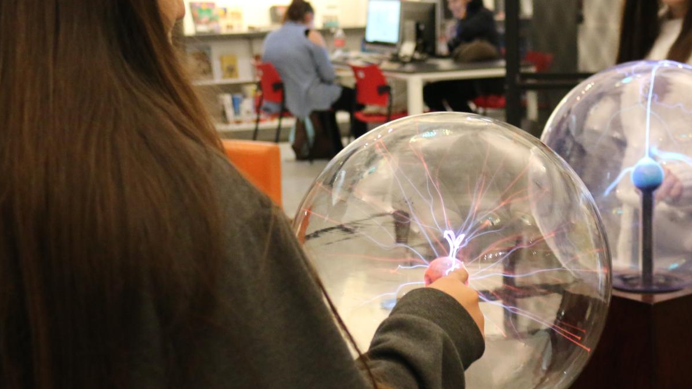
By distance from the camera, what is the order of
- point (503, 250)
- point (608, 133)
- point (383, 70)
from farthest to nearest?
point (383, 70)
point (608, 133)
point (503, 250)

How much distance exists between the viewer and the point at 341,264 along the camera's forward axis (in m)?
1.10

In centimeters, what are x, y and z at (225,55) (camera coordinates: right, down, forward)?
(-141, -162, 1129)

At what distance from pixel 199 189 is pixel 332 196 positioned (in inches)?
16.7

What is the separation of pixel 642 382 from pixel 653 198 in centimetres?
28

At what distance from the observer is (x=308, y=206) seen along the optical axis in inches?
45.3

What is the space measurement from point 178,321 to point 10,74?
22cm

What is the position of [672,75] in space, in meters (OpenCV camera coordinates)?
(0.51, -0.19, 1.51)

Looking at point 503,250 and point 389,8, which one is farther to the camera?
point 389,8

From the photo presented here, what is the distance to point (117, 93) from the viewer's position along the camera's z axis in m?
0.73

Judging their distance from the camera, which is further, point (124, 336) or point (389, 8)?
point (389, 8)

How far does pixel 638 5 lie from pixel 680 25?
11 cm

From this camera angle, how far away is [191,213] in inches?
27.7

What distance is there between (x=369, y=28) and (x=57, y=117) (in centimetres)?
974

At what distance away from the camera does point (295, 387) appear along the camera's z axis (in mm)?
746

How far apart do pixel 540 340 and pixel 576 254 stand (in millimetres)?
108

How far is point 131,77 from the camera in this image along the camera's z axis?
2.47 feet

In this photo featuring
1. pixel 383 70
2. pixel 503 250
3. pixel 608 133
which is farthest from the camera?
pixel 383 70

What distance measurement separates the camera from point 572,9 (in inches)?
126

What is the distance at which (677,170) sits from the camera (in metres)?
1.48

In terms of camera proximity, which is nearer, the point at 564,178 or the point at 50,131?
the point at 50,131

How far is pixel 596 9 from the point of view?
10.0ft

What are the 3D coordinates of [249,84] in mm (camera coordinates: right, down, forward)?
(-1155, -1316, 11631)
